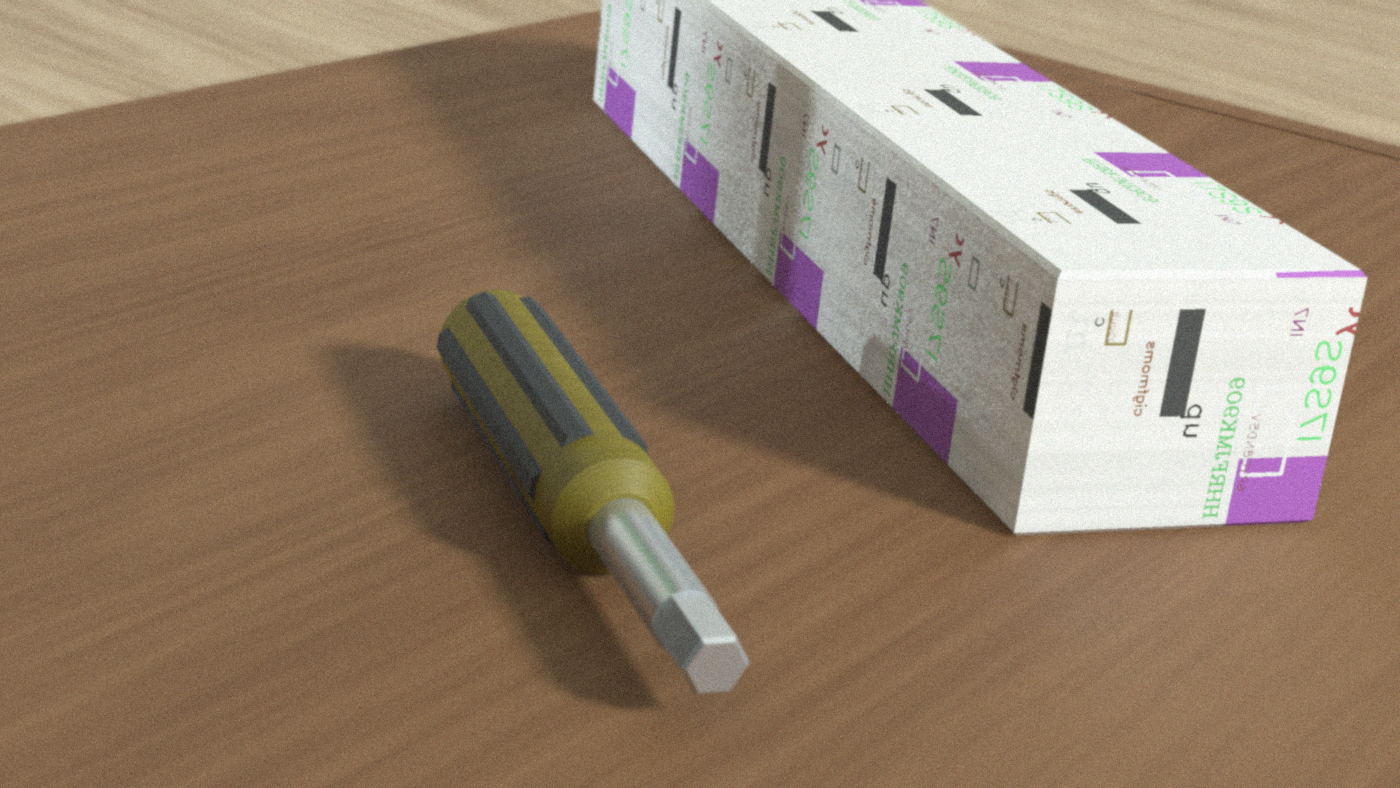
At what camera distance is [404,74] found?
0.476 metres

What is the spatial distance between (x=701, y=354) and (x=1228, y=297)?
85 mm

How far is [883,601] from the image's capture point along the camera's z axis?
0.275 meters

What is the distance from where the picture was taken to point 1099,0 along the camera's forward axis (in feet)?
5.745

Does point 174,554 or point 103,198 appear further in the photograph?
point 103,198

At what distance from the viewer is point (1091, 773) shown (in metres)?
0.243

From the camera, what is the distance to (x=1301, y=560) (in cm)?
29.9

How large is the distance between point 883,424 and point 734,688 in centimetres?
8.3

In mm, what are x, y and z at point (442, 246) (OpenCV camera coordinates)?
(-42, -24, 378)

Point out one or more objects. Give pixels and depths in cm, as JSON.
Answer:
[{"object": "box", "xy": [1000, 258], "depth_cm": 29.7}]

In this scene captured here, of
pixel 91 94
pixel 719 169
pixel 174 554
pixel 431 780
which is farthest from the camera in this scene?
pixel 91 94

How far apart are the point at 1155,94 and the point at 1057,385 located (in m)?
0.255

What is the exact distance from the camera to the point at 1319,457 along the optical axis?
0.306 m

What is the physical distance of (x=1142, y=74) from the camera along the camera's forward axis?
153.6 cm

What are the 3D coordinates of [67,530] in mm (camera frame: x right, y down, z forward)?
(-73, 16, 270)

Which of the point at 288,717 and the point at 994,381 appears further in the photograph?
the point at 994,381

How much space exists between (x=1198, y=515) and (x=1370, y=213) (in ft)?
0.570

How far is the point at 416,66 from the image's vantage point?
483mm
